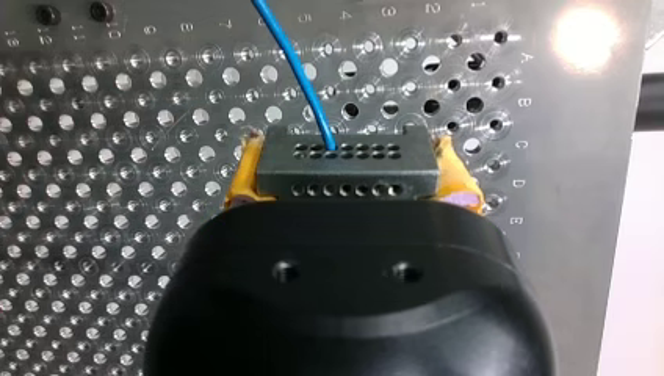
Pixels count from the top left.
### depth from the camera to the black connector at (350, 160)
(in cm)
Its depth is about 12.5 cm.

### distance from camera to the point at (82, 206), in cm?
Roughly 28.1 cm from the viewpoint.

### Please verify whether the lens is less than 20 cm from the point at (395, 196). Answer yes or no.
yes

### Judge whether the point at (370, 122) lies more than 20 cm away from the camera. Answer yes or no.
yes

